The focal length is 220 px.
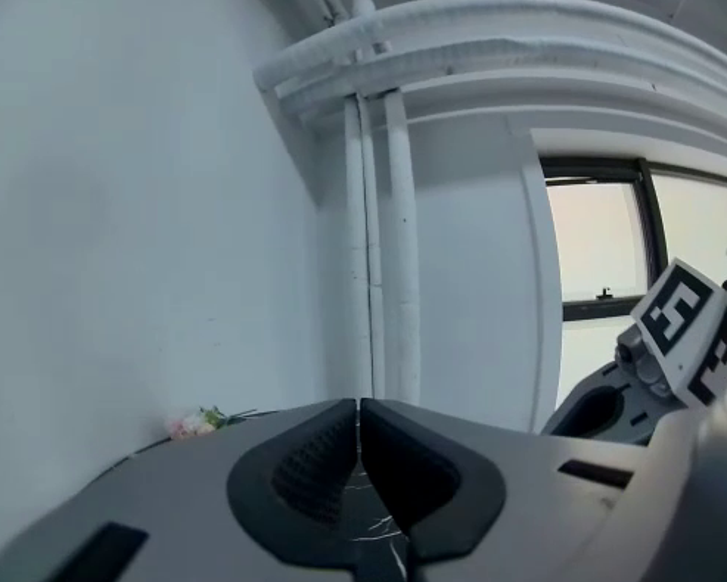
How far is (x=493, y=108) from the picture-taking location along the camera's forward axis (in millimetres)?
884

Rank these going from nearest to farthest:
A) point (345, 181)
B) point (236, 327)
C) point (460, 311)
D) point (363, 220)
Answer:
point (236, 327) → point (363, 220) → point (460, 311) → point (345, 181)

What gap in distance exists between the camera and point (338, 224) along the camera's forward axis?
116.7 cm

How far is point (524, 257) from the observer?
884 mm

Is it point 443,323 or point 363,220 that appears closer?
point 363,220

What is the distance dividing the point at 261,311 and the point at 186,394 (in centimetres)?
38.8

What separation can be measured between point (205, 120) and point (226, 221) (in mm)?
364

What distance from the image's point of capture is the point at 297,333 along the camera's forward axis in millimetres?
985

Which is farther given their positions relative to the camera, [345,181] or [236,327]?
[345,181]

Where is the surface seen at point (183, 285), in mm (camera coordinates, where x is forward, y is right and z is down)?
(514, -495, -17)

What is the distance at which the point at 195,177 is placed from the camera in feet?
1.751

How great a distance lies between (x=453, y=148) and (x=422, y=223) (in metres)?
0.433

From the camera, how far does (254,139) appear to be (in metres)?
0.747

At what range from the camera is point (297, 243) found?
1021mm

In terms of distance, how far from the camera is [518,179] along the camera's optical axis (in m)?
0.875

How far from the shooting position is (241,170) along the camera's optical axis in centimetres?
69.9

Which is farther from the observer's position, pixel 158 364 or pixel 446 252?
pixel 446 252

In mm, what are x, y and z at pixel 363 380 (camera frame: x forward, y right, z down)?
(900, 1, 380)

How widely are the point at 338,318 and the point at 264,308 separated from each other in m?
0.446

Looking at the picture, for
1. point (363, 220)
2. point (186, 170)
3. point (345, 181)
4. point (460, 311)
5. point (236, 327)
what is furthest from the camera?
point (345, 181)

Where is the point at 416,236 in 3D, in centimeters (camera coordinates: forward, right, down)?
(84.9, 20.8, -21.4)

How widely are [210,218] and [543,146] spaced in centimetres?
162.9

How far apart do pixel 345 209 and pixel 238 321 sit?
786 millimetres
